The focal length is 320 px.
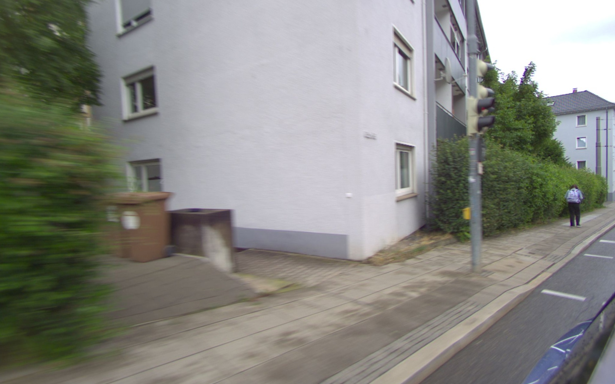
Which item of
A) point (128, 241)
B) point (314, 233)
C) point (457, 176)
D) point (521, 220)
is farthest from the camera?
point (521, 220)

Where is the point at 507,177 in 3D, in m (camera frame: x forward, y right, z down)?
(10.31, 6.40, -0.46)

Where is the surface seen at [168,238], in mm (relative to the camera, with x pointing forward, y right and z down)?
(5308, -2305, 751)

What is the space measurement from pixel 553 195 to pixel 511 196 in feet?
13.9

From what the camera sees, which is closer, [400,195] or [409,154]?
[400,195]

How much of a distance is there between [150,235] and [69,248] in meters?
2.79

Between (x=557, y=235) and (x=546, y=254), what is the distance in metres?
3.52

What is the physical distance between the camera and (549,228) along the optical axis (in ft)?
38.5

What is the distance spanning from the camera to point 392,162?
773 cm

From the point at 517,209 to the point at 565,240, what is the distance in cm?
236

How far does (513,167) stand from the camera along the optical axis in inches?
414

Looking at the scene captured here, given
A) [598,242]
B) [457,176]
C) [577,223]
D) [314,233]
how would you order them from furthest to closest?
[577,223] > [598,242] > [457,176] > [314,233]

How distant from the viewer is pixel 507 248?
7.64 m

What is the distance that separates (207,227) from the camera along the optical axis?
16.9 ft

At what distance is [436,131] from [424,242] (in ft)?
14.5

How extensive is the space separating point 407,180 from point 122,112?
9.69 metres

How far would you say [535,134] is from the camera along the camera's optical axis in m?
17.0

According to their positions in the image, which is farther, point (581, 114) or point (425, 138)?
point (581, 114)

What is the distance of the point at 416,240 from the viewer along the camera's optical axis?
8274 mm

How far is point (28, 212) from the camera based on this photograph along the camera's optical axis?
7.53 feet

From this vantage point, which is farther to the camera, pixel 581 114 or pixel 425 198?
pixel 581 114

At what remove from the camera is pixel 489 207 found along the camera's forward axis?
9.25m

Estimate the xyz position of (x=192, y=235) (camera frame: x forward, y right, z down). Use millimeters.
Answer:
(5331, -1925, 703)
